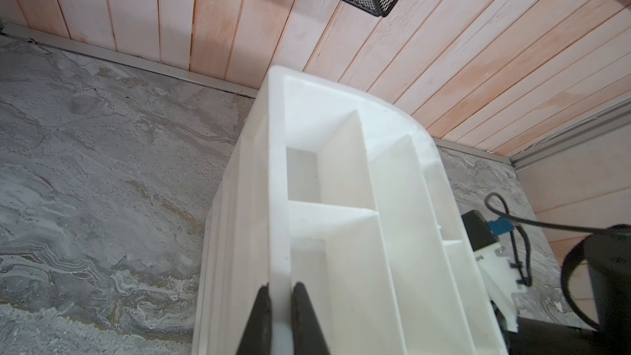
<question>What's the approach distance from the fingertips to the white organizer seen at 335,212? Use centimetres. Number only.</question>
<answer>6.3</answer>
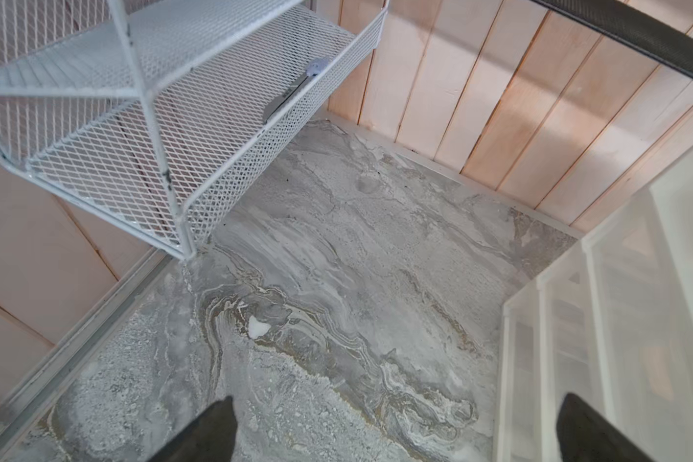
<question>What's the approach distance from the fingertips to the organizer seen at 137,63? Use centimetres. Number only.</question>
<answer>5.0</answer>
